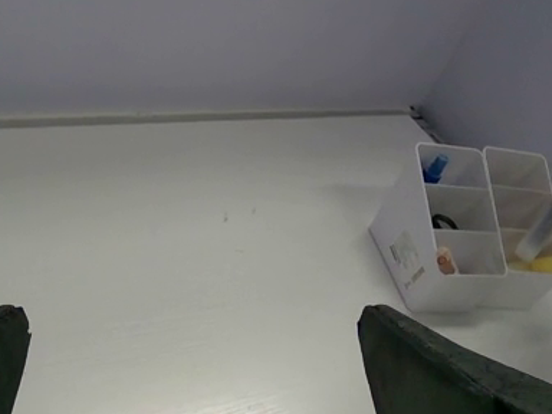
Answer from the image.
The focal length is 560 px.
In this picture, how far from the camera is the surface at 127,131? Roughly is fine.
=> 74 cm
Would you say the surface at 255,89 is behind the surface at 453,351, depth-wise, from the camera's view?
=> yes
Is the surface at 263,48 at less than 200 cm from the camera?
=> yes
